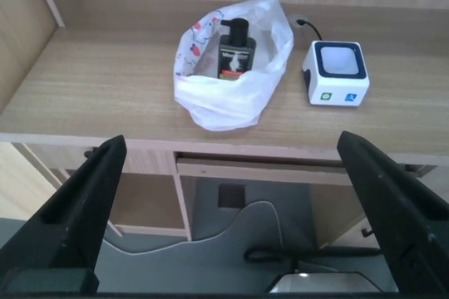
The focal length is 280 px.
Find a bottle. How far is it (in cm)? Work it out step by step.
Location: (237, 45)
Edges: (219, 48), (254, 50)
Apparent span = sqrt((254 - 219)**2 + (50 - 48)**2) = 35 px
Physical span ~ 5.9 cm
Distance = focal length * physical span / apparent span = 280 * 5.9 / 35 = 47.2 cm
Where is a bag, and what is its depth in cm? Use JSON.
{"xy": [224, 103], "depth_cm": 43.1}
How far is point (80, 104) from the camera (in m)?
0.51
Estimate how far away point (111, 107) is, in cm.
50.9
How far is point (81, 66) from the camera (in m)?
0.57
